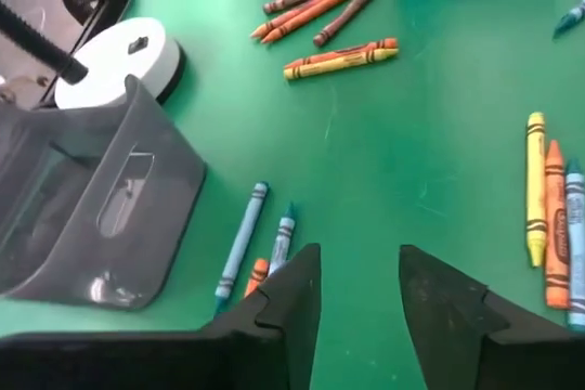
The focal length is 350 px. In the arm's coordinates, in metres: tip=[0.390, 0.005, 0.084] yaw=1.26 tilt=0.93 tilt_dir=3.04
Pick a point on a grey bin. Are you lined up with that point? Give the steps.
Grey bin: pixel (117, 205)
Going straight down, the gripper lands at: (397, 320)
Error right in the picture ≈ -0.141 m
Error up in the picture ≈ 0.058 m
Picture right, in the arm's axes = (cos(yaw), sin(yaw)) = (cos(1.26), sin(1.26)) = (0.306, 0.952)
Picture up, in the arm's axes = (-sin(yaw), cos(yaw)) = (-0.952, 0.306)
Move = error right × picture right + error up × picture up = -0.141 × (0.306, 0.952) + 0.058 × (-0.952, 0.306) = (-0.098, -0.116) m
Goal = tip + move = (0.390, 0.005) + (-0.098, -0.116) = (0.292, -0.111) m
Length of the move = √((-0.098)² + (-0.116)²) = 0.152 m
Lined up (within 0.02 m)? 0.152 ≥ 0.02, so no
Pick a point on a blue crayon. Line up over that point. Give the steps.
Blue crayon: pixel (259, 193)
Going straight down, the gripper lands at: (397, 320)
Error right in the picture ≈ -0.082 m
Error up in the picture ≈ 0.086 m
Picture right, in the arm's axes = (cos(yaw), sin(yaw)) = (cos(1.26), sin(1.26)) = (0.306, 0.952)
Picture up, in the arm's axes = (-sin(yaw), cos(yaw)) = (-0.952, 0.306)
Move = error right × picture right + error up × picture up = -0.082 × (0.306, 0.952) + 0.086 × (-0.952, 0.306) = (-0.107, -0.052) m
Goal = tip + move = (0.390, 0.005) + (-0.107, -0.052) = (0.283, -0.047) m
Length of the move = √((-0.107)² + (-0.052)²) = 0.119 m
Lined up to begin with (within 0.02 m)? 0.119 ≥ 0.02, so no
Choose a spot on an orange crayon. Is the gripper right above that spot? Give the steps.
Orange crayon: pixel (558, 247)
Going straight down, the gripper lands at: (397, 320)
Error right in the picture ≈ 0.082 m
Error up in the picture ≈ 0.027 m
Picture right, in the arm's axes = (cos(yaw), sin(yaw)) = (cos(1.26), sin(1.26)) = (0.306, 0.952)
Picture up, in the arm's axes = (-sin(yaw), cos(yaw)) = (-0.952, 0.306)
Move = error right × picture right + error up × picture up = 0.082 × (0.306, 0.952) + 0.027 × (-0.952, 0.306) = (-0.001, 0.086) m
Goal = tip + move = (0.390, 0.005) + (-0.001, 0.086) = (0.389, 0.091) m
Length of the move = √((-0.001)² + 0.086²) = 0.086 m
Lined up (within 0.02 m)? 0.086 ≥ 0.02, so no
